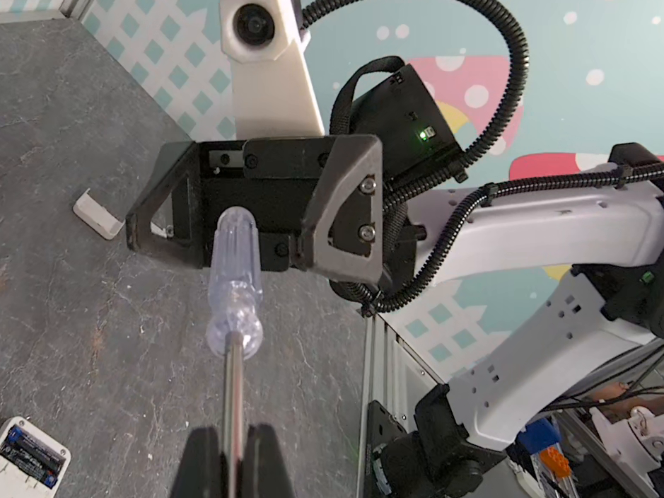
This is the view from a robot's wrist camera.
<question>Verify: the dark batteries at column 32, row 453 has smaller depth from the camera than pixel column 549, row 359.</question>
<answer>yes</answer>
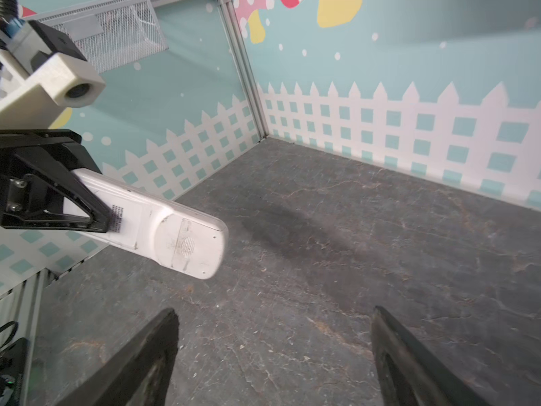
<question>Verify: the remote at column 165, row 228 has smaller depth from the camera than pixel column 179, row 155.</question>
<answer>yes</answer>
